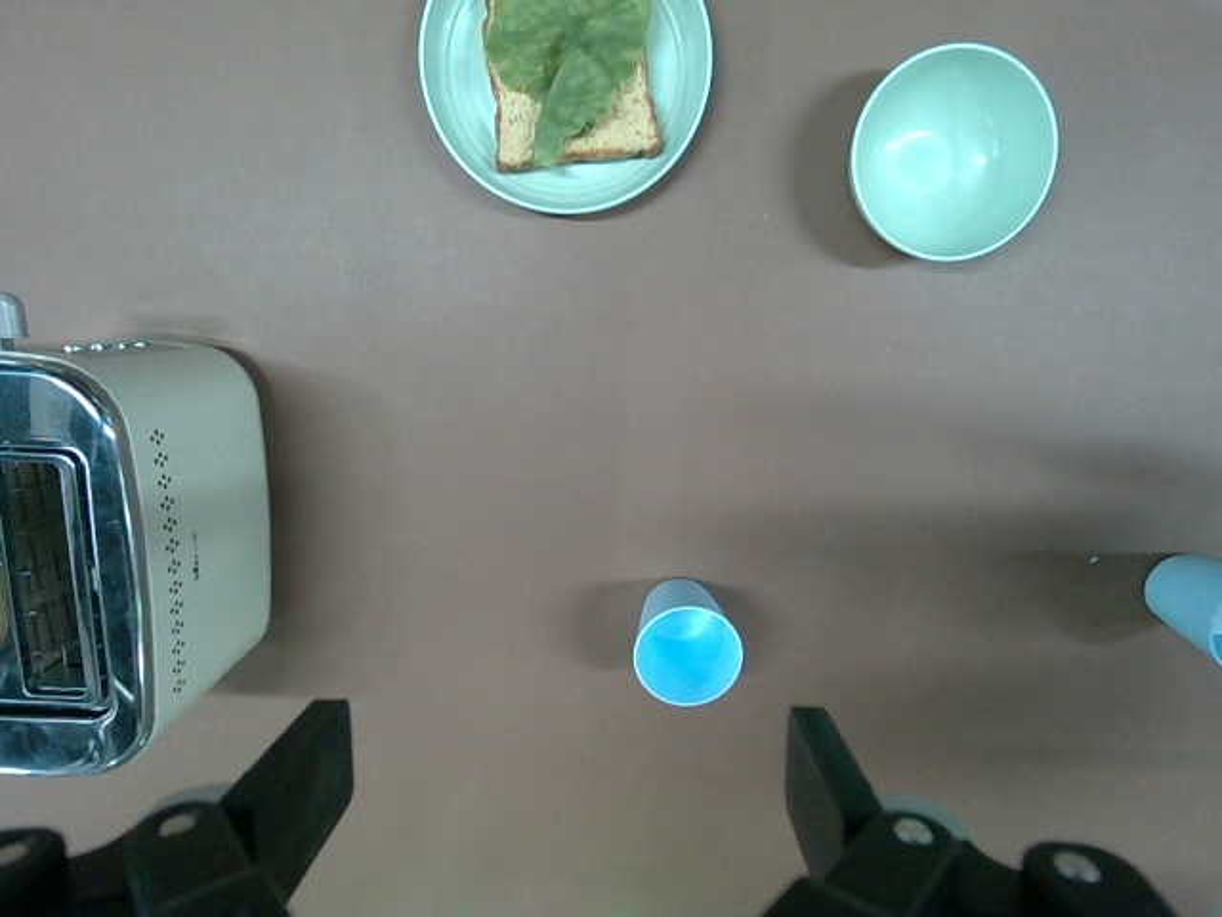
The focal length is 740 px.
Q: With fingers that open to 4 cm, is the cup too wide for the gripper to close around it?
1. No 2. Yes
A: 2
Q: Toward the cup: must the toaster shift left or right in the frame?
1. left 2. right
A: 2
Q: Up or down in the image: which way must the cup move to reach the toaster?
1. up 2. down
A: 1
